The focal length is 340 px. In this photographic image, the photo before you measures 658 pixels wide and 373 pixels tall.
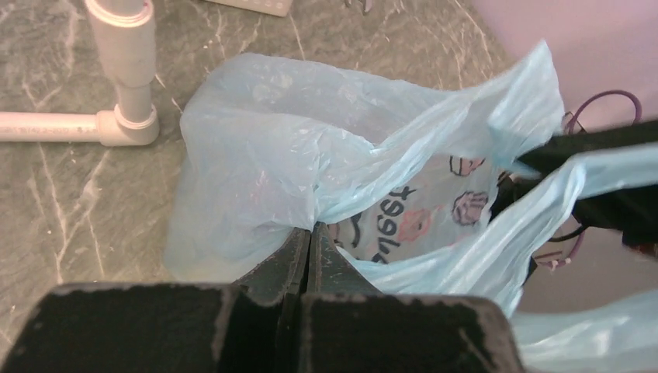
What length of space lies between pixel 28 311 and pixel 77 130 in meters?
0.154

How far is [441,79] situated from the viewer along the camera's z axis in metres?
0.547

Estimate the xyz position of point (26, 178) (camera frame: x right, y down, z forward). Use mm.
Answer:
(-265, -9, 291)

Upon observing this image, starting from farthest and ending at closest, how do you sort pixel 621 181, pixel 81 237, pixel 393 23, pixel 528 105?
1. pixel 393 23
2. pixel 81 237
3. pixel 528 105
4. pixel 621 181

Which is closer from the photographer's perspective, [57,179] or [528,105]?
[528,105]

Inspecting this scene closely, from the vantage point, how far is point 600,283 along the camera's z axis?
1.792ft

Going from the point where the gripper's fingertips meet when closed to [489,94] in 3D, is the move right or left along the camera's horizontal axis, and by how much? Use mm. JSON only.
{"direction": "right", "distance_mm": 101}

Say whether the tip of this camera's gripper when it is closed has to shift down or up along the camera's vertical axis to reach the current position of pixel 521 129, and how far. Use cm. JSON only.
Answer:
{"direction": "up", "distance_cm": 5.3}

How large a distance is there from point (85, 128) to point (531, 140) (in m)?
0.353

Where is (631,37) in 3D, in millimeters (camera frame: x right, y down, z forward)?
(500, -249, 548)

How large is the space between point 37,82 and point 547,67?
1.397ft

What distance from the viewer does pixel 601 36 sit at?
57.4 cm

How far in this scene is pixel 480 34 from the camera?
0.635 meters

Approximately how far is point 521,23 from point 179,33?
0.629 metres

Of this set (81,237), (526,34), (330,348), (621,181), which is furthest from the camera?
(526,34)

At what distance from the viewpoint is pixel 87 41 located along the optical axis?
1.135ft

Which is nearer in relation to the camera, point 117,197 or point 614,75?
point 117,197

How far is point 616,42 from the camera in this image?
56.5 cm

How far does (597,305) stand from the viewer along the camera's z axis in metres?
0.527

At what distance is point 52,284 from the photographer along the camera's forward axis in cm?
27.6

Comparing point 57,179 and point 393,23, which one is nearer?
point 57,179

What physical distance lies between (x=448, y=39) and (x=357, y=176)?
0.536m

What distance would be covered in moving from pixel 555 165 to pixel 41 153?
1.339ft

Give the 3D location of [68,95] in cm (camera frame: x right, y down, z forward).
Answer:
(-25.4, -9.1, 32.4)

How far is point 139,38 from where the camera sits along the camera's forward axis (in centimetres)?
19.8

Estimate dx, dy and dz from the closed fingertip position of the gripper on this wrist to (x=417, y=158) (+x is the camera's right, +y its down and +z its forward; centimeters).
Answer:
(5.4, -3.3, 3.0)

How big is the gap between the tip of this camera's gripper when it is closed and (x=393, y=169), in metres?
0.054
